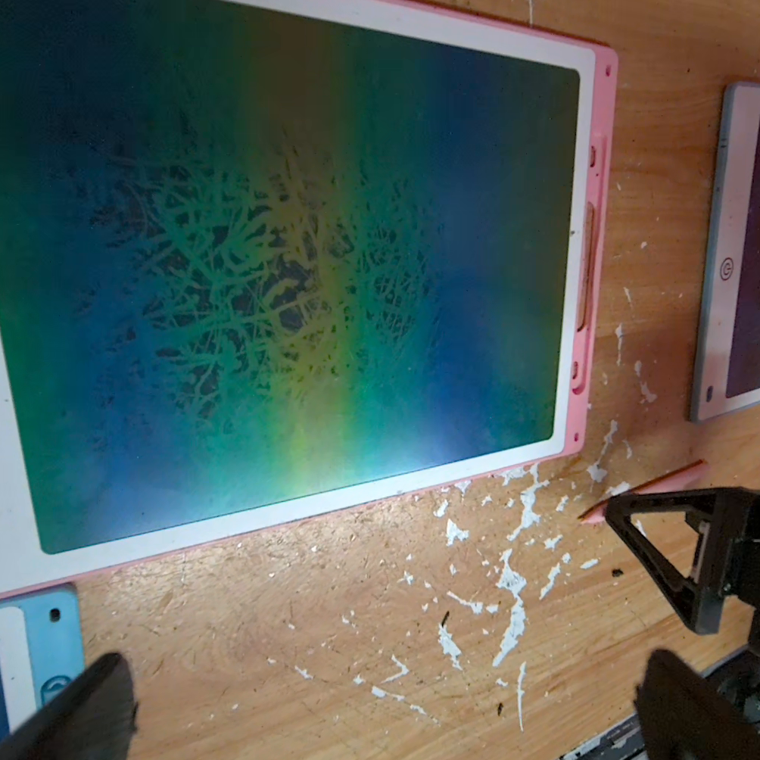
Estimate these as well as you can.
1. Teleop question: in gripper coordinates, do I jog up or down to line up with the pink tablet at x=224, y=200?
up
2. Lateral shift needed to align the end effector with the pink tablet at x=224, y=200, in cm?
left by 5.6 cm
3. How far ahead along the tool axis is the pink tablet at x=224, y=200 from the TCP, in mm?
124 mm
